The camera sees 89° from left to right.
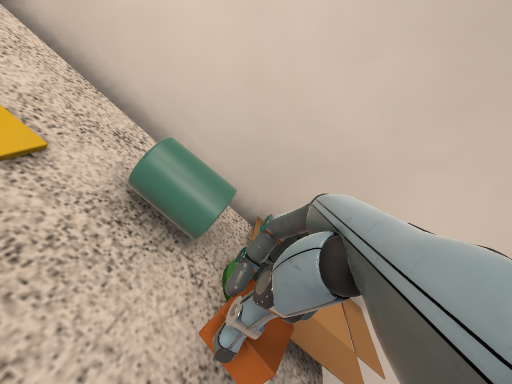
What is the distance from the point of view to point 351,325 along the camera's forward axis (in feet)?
1.310

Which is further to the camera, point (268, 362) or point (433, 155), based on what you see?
point (433, 155)

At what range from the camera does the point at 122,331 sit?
0.191m

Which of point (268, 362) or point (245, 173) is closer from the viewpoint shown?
point (268, 362)

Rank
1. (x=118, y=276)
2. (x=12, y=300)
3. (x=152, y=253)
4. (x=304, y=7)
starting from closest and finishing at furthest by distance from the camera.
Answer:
1. (x=12, y=300)
2. (x=118, y=276)
3. (x=152, y=253)
4. (x=304, y=7)

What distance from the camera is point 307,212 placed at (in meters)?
0.159

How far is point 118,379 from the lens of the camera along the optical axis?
0.171 meters

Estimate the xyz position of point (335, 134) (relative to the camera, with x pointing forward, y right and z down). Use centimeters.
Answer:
(36.9, 11.2, -8.1)

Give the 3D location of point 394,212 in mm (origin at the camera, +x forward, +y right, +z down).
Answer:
(398, 211, 31)

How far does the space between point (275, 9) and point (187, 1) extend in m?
0.116

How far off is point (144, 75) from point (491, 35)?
44.2cm

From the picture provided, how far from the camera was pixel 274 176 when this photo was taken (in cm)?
41.0

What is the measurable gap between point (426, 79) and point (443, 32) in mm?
51

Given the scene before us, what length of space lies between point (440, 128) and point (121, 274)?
1.331 feet

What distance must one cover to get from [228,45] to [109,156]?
210 millimetres

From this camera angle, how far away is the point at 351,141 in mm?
369

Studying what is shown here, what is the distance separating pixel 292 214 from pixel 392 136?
0.262 m

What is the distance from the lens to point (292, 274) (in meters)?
0.113

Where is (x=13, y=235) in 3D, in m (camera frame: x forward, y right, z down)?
(0.184, -0.171, 0.031)

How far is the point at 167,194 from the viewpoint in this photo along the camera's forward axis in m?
0.260

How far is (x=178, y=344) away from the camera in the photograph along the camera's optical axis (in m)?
0.213

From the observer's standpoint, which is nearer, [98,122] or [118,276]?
[118,276]

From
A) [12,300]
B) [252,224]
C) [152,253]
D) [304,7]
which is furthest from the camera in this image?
[252,224]
